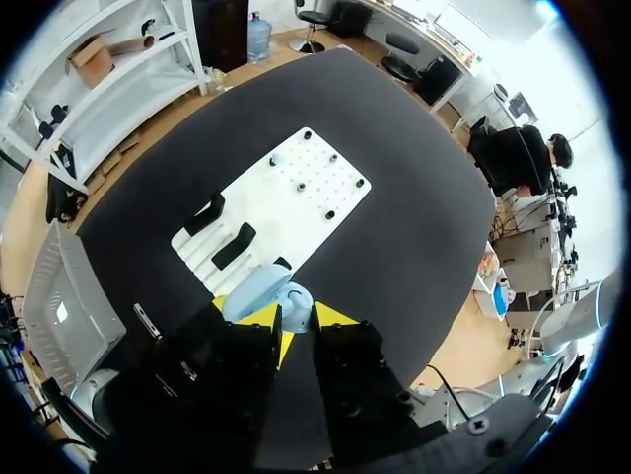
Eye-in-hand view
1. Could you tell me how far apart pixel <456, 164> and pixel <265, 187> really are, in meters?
0.483 meters
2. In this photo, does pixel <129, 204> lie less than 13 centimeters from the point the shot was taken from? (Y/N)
N
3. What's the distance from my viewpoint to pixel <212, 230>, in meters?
0.276 meters
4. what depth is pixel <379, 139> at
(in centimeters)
37.4 centimeters
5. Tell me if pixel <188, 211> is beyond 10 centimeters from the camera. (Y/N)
Y
